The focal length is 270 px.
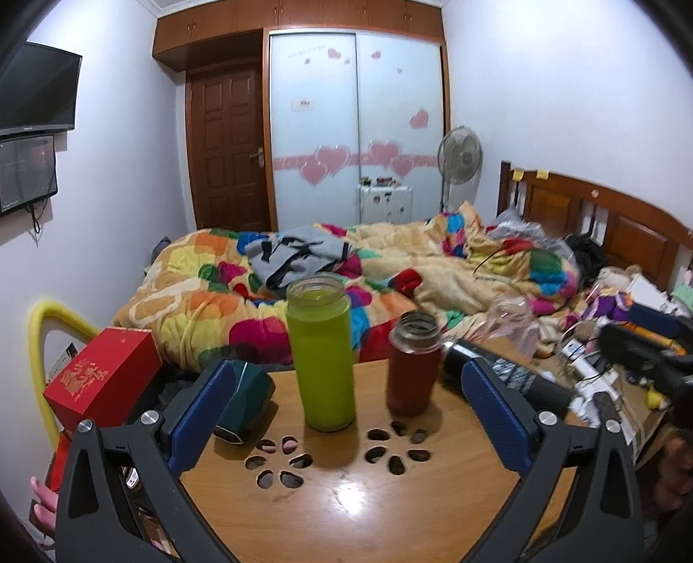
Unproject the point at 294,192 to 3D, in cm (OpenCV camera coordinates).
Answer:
(-42.2, -72.3, 210.7)

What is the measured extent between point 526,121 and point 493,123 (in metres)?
0.34

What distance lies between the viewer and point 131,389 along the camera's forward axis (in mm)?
376

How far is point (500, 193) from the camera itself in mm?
1537

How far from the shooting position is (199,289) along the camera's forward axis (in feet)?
2.11

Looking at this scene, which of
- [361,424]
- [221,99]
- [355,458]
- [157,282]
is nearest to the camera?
[355,458]

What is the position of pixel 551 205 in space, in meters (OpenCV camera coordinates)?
(1.121, -0.419, 1.138)

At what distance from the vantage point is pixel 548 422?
6.1 centimetres

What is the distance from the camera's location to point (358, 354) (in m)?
0.58

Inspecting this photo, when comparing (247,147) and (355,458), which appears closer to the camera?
(355,458)

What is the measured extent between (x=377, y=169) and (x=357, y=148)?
24.8cm

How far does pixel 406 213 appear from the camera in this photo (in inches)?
73.33

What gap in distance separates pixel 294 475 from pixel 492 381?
25.1 cm

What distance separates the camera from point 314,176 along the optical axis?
2.08 meters

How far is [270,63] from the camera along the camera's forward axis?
62.71 inches

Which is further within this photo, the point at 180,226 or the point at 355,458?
the point at 180,226

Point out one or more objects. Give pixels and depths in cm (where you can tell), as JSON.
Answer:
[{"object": "shorter red-brown cup", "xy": [413, 363], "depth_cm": 27.1}, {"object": "tall green cup", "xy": [321, 354], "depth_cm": 24.6}, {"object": "wooden table", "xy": [358, 506], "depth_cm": 20.1}, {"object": "red box", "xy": [105, 377]}]

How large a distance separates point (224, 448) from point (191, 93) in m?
3.10
